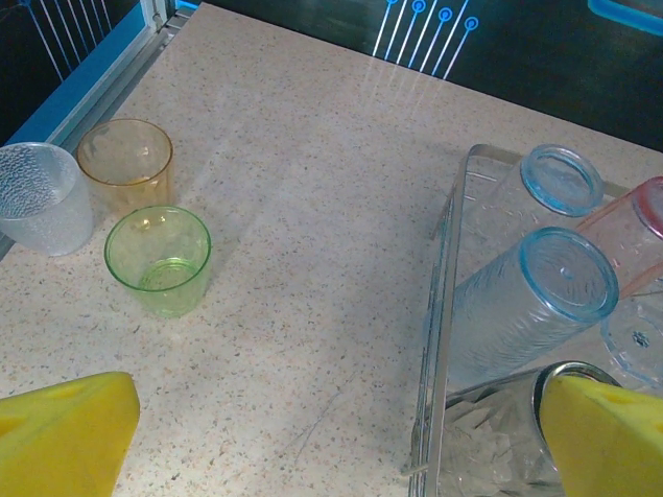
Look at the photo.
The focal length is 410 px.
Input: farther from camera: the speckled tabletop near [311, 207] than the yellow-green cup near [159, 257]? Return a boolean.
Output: true
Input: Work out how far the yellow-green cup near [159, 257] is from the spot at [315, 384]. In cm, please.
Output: That's roughly 18 cm.
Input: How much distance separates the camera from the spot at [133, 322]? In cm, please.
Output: Somewhere near 34 cm.
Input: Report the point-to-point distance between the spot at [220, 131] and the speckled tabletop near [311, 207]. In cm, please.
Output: roughly 14 cm
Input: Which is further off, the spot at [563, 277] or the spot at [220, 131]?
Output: The spot at [220, 131] is more distant.
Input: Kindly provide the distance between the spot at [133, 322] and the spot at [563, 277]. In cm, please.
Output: roughly 33 cm
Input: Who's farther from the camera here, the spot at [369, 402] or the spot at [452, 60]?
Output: The spot at [452, 60].
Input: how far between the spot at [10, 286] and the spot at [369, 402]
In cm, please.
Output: 32 cm or so.
